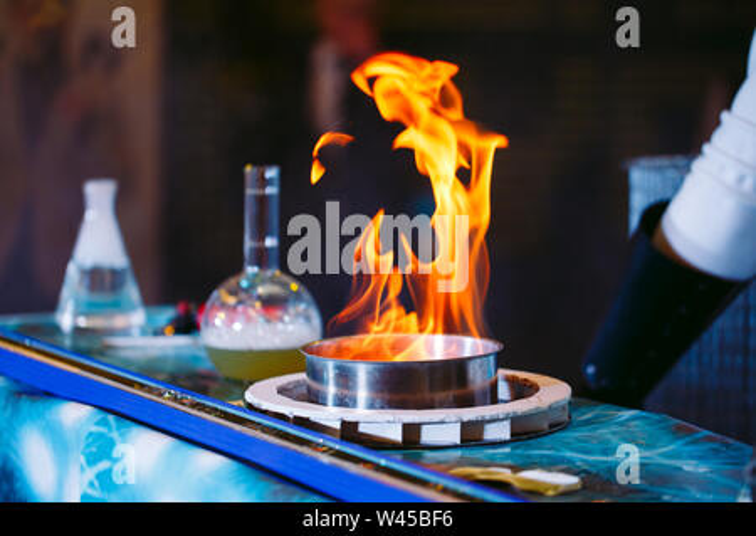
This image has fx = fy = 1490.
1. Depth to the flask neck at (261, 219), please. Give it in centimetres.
The depth of the flask neck at (261, 219) is 156.1 centimetres.
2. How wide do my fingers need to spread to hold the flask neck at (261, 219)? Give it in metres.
The real-world width of the flask neck at (261, 219) is close to 0.034 metres.
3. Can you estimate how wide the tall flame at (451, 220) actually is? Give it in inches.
Edge to edge, the tall flame at (451, 220) spans 6.9 inches.
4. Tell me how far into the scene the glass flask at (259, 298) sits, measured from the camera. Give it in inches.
The distance from the camera to the glass flask at (259, 298) is 60.8 inches.
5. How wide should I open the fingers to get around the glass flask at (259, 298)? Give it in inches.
The real-world width of the glass flask at (259, 298) is close to 4.3 inches.
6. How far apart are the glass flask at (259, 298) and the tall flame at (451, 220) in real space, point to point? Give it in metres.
A straight line from the glass flask at (259, 298) to the tall flame at (451, 220) would be 0.235 metres long.
